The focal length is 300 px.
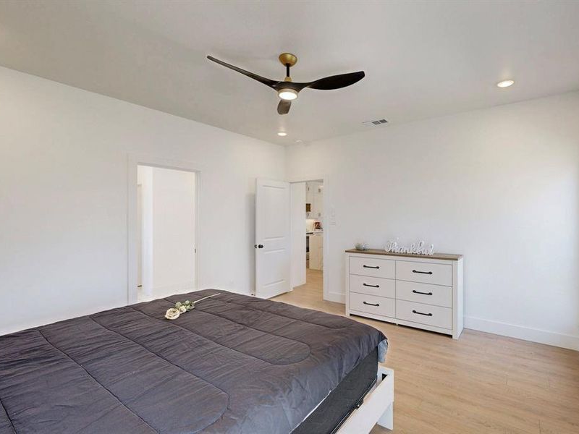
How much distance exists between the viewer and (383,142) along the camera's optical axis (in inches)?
177

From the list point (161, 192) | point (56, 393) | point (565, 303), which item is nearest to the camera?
point (56, 393)

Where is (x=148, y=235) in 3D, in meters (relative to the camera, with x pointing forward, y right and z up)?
(5.17, -2.44, -0.32)

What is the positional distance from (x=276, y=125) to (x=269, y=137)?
0.65 metres

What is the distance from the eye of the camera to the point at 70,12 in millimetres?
1938

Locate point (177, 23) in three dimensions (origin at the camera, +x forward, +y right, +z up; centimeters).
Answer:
(206, -77, 132)

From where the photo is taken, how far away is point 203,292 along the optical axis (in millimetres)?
2774

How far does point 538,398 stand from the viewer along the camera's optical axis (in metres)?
2.33

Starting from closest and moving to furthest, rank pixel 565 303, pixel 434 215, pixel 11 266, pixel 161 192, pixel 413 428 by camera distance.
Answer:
pixel 413 428 < pixel 11 266 < pixel 565 303 < pixel 434 215 < pixel 161 192

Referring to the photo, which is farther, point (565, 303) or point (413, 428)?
point (565, 303)

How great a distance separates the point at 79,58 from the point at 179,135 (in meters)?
1.54

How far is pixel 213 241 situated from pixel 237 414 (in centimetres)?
349

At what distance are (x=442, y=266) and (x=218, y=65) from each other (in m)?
3.22

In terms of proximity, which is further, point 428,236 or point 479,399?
point 428,236

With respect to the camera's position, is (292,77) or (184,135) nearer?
(292,77)

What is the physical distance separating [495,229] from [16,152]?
16.7 feet

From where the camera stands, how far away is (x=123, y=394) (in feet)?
3.77

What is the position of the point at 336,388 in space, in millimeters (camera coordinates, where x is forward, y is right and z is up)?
(1560, 243, -881)

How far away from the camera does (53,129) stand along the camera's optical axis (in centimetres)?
292

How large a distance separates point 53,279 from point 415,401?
133 inches

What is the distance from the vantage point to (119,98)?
3340 millimetres

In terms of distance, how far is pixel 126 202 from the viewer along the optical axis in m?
3.42

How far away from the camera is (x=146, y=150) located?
3.64 meters
